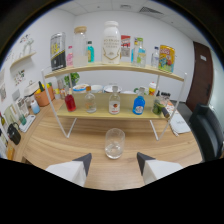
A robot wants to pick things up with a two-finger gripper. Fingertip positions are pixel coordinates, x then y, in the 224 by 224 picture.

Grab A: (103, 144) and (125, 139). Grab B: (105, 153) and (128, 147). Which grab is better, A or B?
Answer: A

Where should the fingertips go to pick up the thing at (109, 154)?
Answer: [[102, 140], [127, 141]]

